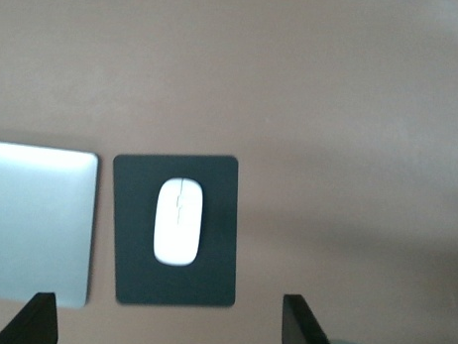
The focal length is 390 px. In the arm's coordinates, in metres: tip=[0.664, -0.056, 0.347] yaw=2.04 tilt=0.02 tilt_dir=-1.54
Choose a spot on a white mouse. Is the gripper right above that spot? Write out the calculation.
White mouse: pixel (180, 201)
Spot straight below the gripper: (189, 196)
Offset right in the image ≈ -0.011 m
Offset up in the image ≈ -0.007 m
Image right, in the arm's axes = (cos(yaw), sin(yaw)) = (cos(2.04), sin(2.04)) = (-0.452, 0.892)
Image up, in the arm's axes = (-sin(yaw), cos(yaw)) = (-0.892, -0.452)
Move = offset right × image right + offset up × image up = -0.011 × (-0.452, 0.892) + (-0.007) × (-0.892, -0.452) = (0.011, -0.007) m
Goal = tip + move = (0.664, -0.056) + (0.011, -0.007) = (0.675, -0.063) m
Distance to move = √(0.011² + (-0.007)²) = 0.013 m
Lined up (within 0.02 m)? 0.013 < 0.02, so yes
